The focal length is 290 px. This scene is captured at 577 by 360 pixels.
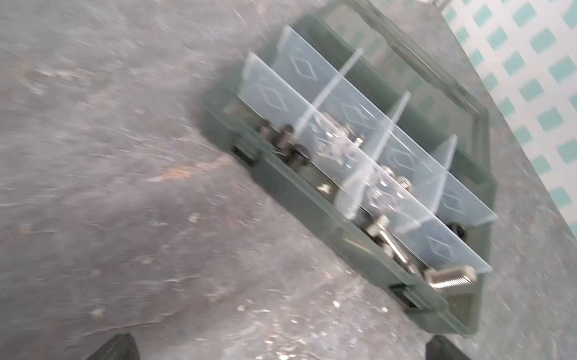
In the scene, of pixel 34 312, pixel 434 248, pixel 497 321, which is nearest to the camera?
pixel 34 312

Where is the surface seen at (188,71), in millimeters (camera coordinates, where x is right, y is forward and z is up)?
(-104, 301, 105)

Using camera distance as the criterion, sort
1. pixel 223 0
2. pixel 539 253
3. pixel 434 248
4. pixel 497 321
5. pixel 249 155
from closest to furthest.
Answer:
1. pixel 249 155
2. pixel 434 248
3. pixel 497 321
4. pixel 223 0
5. pixel 539 253

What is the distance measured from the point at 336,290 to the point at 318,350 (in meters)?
0.051

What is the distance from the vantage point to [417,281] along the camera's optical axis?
0.244m

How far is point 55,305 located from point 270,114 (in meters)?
0.224

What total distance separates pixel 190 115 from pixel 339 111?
16.1 centimetres

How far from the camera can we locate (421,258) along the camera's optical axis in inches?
12.35

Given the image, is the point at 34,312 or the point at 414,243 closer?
the point at 34,312

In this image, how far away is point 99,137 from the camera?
235 mm

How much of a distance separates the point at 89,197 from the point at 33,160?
0.155 ft

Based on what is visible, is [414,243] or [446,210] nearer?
[414,243]

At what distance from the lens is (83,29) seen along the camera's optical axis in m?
0.271

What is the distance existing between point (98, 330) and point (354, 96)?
0.288 meters

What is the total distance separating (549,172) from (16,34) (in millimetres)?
771

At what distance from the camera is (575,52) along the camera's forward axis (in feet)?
1.643

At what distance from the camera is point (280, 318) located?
23.5 centimetres

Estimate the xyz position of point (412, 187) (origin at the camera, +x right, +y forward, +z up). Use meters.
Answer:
(0.144, 0.343, -0.009)

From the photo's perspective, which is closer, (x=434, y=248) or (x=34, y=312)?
(x=34, y=312)

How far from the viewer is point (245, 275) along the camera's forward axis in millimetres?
237

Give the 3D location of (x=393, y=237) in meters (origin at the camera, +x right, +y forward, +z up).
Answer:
(0.106, 0.297, -0.055)

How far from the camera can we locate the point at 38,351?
6.58 inches

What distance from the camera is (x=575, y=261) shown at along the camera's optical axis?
45.2cm
